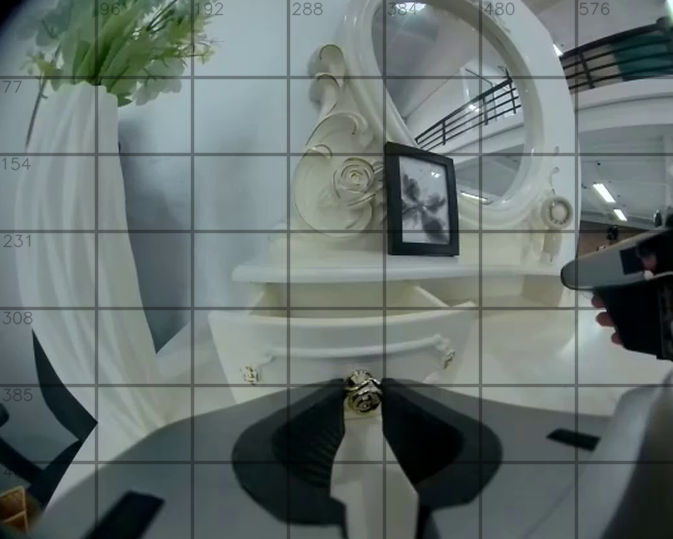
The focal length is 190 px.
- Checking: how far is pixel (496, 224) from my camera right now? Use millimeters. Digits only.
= 299
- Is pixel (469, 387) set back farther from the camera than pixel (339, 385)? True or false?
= true
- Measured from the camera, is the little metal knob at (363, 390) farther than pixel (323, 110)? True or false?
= false
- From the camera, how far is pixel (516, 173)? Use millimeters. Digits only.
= 346
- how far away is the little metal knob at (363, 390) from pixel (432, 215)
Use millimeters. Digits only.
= 243
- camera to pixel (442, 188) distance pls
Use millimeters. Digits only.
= 250
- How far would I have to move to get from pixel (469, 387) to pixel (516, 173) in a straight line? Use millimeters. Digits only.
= 536
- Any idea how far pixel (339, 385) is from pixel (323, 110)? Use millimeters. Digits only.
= 332
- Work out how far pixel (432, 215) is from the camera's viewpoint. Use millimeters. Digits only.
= 248
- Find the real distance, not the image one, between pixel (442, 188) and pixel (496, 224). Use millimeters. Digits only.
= 163
